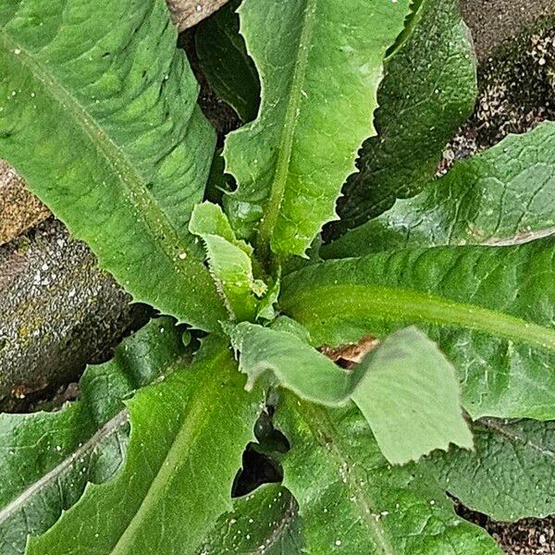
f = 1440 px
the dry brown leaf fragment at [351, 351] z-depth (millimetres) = 525
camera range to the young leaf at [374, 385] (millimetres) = 363
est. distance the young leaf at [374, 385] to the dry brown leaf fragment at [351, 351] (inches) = 6.4
